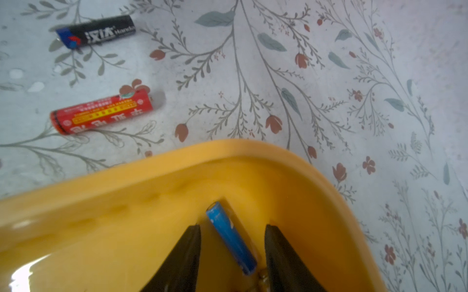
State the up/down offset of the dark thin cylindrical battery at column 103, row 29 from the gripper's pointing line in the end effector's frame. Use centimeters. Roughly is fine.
up 10

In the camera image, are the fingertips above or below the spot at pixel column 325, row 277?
Above.

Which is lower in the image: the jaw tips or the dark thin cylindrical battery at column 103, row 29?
The jaw tips.

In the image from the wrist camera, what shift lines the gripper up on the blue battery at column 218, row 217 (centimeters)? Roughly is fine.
left 1, up 0

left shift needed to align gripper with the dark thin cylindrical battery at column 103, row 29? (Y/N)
Y.

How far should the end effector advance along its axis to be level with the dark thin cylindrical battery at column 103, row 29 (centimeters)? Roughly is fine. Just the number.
6

